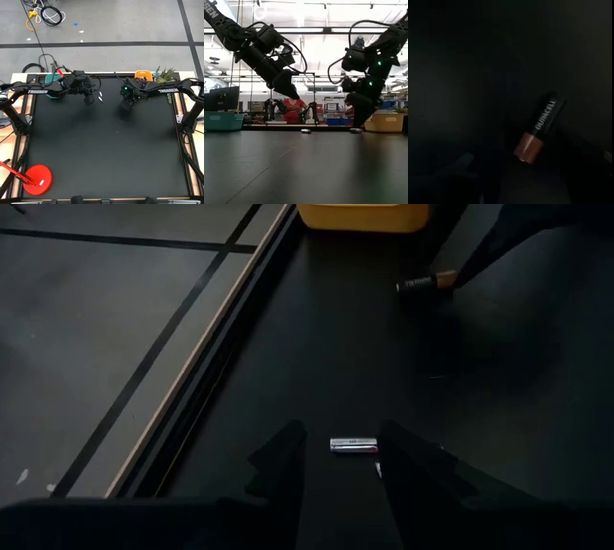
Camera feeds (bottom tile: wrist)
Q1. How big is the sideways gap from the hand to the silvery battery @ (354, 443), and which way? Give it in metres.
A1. Looks like 0.020 m right.

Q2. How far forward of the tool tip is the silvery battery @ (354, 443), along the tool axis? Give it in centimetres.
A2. Around 8.3 cm to go.

